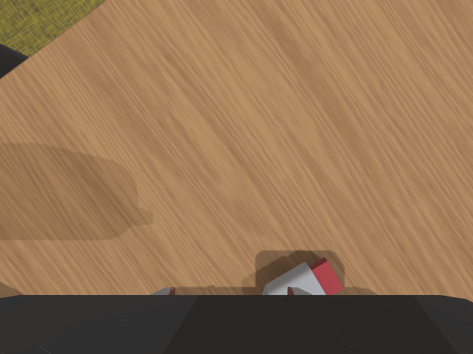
I'd like the distance from the camera to pixel column 275, row 77. Use centimetres. Maybe 23.9 cm.
Can you tell how far the plug at pixel column 307, row 279 is from the camera? Use centimetres. Maybe 22.8 cm.
i need the depth for pixel column 184, row 35
Use centimetres. Maybe 23.7 cm.
Camera-to-pixel column 439, row 62 range? Use centimetres. It's about 23.9 cm away.
